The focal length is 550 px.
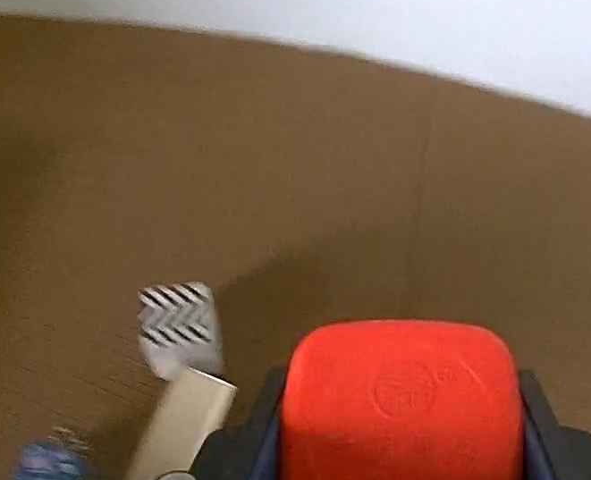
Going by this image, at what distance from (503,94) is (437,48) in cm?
7.0

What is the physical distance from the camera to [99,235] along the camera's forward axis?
32.7 cm

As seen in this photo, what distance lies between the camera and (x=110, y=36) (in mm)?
464

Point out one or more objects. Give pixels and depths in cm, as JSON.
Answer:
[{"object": "orange-red rounded box", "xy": [401, 439], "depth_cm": 9.1}]

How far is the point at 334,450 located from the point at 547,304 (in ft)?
0.826

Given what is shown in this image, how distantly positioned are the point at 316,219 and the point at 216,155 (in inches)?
3.39

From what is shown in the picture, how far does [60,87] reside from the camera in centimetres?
42.1

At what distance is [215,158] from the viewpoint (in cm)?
36.9

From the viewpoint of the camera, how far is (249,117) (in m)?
0.394

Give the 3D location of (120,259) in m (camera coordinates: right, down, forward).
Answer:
(-0.106, 0.012, 0.318)

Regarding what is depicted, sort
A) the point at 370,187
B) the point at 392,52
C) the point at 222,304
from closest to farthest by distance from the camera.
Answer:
the point at 222,304
the point at 370,187
the point at 392,52

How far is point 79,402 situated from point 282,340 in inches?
4.49

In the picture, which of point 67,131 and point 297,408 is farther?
point 67,131

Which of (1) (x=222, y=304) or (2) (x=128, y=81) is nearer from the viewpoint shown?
(1) (x=222, y=304)

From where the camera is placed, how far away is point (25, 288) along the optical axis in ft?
0.991

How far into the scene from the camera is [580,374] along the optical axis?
271 mm

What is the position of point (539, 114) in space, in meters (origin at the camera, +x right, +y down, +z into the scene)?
(0.196, -0.103, 0.407)

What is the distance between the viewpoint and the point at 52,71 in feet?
1.426
